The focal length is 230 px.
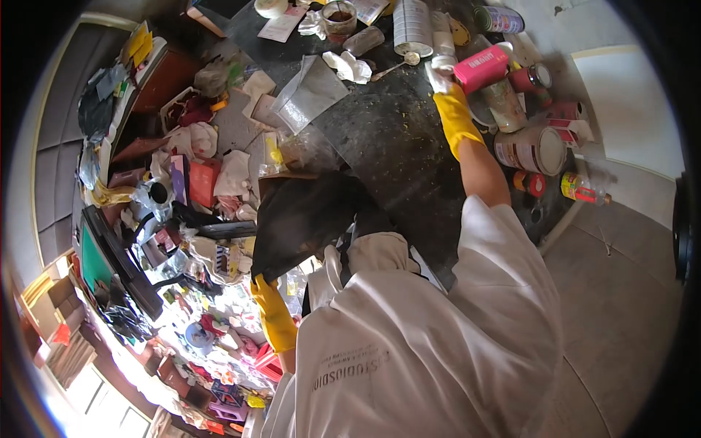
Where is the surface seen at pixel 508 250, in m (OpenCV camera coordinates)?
(0.153, 0.021, 0.176)

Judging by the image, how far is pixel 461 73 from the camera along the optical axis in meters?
0.393

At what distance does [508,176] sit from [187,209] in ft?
5.666

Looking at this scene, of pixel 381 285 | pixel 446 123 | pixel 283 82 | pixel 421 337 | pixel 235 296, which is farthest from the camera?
pixel 235 296

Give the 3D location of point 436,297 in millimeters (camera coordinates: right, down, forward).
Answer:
(96, 75, 227)

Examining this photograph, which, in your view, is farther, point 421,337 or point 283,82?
point 283,82

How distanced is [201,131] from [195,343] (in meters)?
1.839

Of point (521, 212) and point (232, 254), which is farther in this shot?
point (232, 254)

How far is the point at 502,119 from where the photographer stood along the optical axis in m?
0.458

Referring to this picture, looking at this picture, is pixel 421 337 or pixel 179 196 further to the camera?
pixel 179 196

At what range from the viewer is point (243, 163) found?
127.7cm

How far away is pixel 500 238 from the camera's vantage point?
19.4cm

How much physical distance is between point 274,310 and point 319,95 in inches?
21.68

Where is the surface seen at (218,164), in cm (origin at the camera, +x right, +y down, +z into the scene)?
(-78.9, -38.8, 113.8)

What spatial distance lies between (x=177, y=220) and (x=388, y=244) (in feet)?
5.012

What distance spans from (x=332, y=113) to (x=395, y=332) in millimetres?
518

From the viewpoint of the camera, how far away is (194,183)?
1161 mm

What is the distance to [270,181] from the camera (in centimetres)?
101.9

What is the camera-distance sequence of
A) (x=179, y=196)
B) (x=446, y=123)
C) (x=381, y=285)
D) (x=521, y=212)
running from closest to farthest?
(x=381, y=285) < (x=446, y=123) < (x=521, y=212) < (x=179, y=196)

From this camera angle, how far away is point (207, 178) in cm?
115.1

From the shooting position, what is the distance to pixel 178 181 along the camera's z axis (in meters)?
1.119

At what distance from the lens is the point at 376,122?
531 mm

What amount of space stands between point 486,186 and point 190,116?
155.1 cm
